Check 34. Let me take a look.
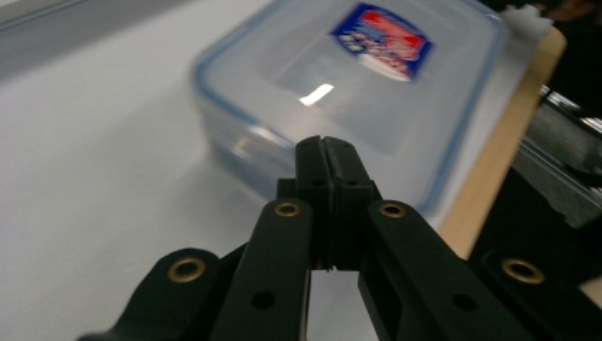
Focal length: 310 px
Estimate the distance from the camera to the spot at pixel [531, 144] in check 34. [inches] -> I'd say 48.8 in.
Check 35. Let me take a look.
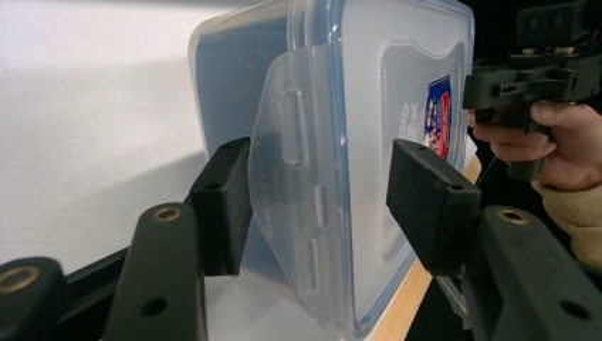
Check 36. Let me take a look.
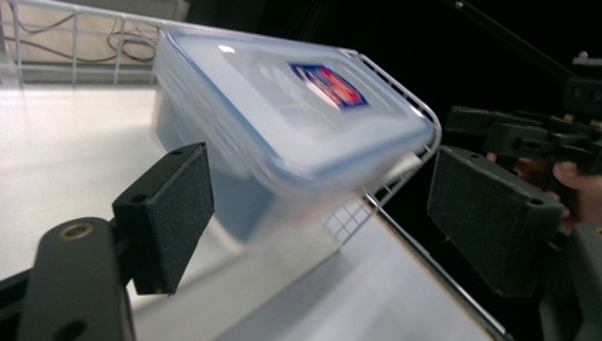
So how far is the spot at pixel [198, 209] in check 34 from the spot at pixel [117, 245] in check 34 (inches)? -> 1.7 in or so.
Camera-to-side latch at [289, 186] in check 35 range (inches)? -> Looks like 4.2 in.
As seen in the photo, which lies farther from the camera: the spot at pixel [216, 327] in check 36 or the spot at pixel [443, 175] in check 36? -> The spot at pixel [216, 327] in check 36 is further.
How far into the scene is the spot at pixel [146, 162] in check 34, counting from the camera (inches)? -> Roughly 7.2 in from the viewpoint.
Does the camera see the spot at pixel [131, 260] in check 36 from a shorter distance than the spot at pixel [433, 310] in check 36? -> yep
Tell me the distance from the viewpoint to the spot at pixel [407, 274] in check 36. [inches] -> 21.2 in or so.
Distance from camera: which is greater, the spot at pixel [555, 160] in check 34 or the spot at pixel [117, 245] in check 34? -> The farther one is the spot at pixel [555, 160] in check 34.
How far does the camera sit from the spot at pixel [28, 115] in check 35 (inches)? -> Roughly 5.3 in.
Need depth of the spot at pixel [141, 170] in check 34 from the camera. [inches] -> 7.1 in, roughly.
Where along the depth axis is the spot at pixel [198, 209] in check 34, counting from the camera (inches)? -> I'd estimate 6.9 in.
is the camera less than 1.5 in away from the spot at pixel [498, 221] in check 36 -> nope
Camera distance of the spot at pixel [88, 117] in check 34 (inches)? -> It's about 7.4 in away.
